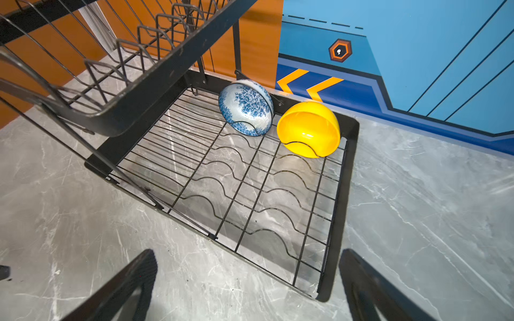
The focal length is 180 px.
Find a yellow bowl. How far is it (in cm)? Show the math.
Pixel: (308, 129)
Opposite edges: (303, 101), (312, 158)
Apparent size = √((312 − 303)² + (158 − 101)²) = 58 px
True size ≈ 11.2 cm
Depth = focal length × true size ÷ apparent size = 180 × 11.2 ÷ 58 = 34.8 cm
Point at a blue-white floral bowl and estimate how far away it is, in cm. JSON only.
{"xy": [246, 107], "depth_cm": 40.0}
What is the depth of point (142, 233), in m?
0.307
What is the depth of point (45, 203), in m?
0.339
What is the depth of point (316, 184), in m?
0.341
